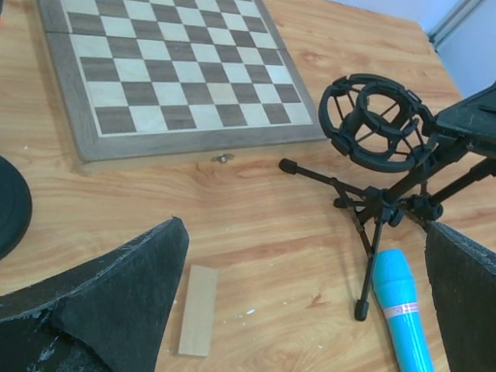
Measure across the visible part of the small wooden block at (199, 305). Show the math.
True size ≈ 7.3 cm
Opposite edges: (193, 355), (205, 267)
Size in pixels = √((205 - 193)² + (355 - 267)²) = 89 px
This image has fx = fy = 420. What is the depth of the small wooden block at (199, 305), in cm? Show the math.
Depth = focal length × true size / size in pixels = 420 × 7.3 / 89 = 34.4 cm
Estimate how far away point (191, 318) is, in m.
0.347
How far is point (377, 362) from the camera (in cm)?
43.2
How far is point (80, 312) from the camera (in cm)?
8.0
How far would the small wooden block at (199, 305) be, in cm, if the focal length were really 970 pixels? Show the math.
Depth = focal length × true size / size in pixels = 970 × 7.3 / 89 = 79.6 cm
